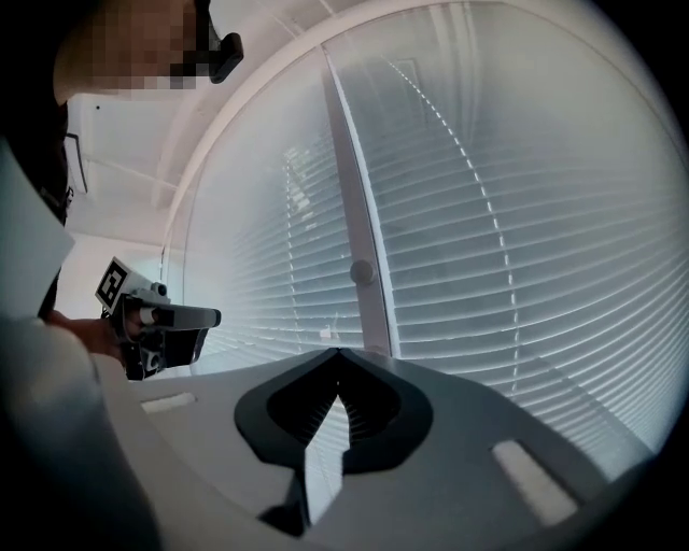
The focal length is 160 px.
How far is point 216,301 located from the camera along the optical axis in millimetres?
471

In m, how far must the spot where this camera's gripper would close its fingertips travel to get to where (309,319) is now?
0.20

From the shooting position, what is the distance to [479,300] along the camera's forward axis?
0.17 meters

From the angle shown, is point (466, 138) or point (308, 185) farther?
point (308, 185)

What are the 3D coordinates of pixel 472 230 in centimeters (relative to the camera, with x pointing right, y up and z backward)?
(16.8, 5.3, -17.9)

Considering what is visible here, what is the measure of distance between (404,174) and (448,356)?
0.27 metres

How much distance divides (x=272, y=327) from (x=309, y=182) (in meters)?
0.33

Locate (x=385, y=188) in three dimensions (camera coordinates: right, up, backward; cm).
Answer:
(6.6, 12.9, -23.7)

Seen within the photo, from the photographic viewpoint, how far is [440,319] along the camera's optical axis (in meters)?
0.19

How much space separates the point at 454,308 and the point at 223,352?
2.066 ft

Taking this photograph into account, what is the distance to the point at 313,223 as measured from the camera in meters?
0.31

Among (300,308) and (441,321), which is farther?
(300,308)

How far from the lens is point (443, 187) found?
198 millimetres

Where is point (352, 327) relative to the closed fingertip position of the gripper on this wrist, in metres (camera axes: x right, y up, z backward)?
(0.021, -0.037, -0.144)

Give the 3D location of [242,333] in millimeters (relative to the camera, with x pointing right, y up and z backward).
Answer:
(-274, -169, -386)

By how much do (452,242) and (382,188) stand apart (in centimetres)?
13.3

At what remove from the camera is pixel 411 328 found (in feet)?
0.67

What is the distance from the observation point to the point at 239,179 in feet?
1.60

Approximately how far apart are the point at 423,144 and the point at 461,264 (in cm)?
20.1

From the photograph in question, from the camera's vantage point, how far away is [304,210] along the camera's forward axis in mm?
323

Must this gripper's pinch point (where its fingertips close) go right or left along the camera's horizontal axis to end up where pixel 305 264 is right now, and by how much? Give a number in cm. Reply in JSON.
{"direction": "left", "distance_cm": 6.7}

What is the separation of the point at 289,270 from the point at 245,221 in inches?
9.58

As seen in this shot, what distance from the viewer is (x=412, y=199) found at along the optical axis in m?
0.22

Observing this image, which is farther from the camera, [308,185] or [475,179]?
[308,185]

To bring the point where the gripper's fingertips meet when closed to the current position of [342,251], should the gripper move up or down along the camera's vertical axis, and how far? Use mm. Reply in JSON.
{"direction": "up", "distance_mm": 86}
